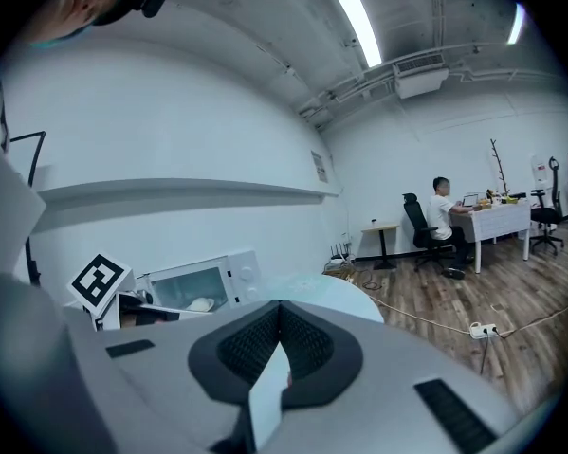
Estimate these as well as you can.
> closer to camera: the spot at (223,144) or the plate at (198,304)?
The plate at (198,304) is in front.
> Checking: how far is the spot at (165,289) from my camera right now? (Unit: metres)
It's about 0.490 m away.
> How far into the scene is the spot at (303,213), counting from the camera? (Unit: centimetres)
Roughly 196.1 cm.
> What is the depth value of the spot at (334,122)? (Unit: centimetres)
267.8 cm from the camera.
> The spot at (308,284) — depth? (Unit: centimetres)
The camera is 69.9 cm from the spot at (308,284).
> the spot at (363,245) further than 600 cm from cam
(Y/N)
N
